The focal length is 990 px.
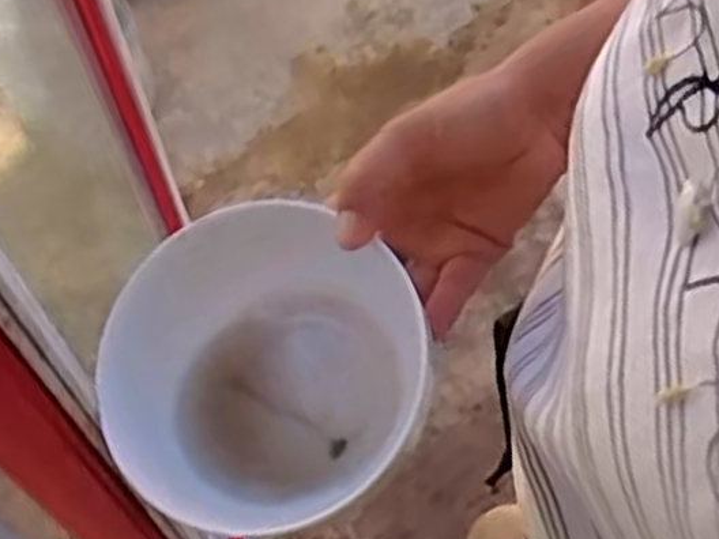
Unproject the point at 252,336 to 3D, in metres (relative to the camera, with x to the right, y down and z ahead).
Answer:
(-0.052, 0.033, 0.482)

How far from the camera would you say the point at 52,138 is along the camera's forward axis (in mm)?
1656

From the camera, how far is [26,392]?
38.8cm

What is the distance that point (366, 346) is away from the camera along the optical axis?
1.544ft

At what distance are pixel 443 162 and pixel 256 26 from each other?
1.503 meters

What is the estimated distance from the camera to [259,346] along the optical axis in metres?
0.480

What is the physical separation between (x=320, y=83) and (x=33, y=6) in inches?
20.08

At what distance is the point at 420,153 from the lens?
423 millimetres

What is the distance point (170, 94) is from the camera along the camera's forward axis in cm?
180.5

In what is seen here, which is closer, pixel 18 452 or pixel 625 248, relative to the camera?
pixel 625 248

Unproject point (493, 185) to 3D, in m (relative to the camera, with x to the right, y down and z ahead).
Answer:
(0.061, -0.038, 0.451)

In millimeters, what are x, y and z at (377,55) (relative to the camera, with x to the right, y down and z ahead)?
(34, -401, 1851)

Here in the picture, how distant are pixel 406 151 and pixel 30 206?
1.308m

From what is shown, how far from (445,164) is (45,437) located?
208 millimetres

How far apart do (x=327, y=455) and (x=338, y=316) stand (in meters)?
0.067

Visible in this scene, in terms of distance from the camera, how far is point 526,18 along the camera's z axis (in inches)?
73.82

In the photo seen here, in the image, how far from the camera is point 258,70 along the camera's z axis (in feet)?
6.064

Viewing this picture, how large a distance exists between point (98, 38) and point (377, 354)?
21.79 inches

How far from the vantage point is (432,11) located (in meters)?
1.909
